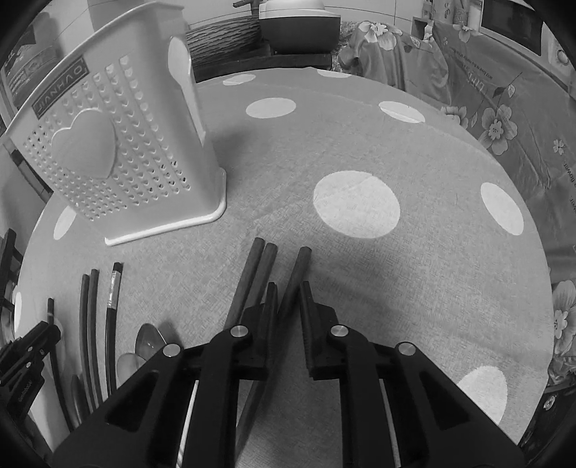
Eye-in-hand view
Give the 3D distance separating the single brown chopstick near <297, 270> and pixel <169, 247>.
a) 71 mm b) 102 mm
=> b
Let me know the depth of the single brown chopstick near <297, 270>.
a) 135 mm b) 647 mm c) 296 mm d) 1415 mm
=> a
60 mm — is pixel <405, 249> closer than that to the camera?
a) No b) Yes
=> a
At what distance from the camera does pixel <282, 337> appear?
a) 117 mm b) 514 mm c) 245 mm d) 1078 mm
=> a
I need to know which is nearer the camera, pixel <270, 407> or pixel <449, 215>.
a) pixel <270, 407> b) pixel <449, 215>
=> a
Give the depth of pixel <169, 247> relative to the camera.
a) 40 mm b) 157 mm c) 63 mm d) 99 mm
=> b
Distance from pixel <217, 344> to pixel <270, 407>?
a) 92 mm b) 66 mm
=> b
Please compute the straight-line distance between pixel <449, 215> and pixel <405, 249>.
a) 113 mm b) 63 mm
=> b
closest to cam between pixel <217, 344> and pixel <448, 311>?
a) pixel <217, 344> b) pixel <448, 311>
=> a
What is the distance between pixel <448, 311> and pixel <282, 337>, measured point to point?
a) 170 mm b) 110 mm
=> b
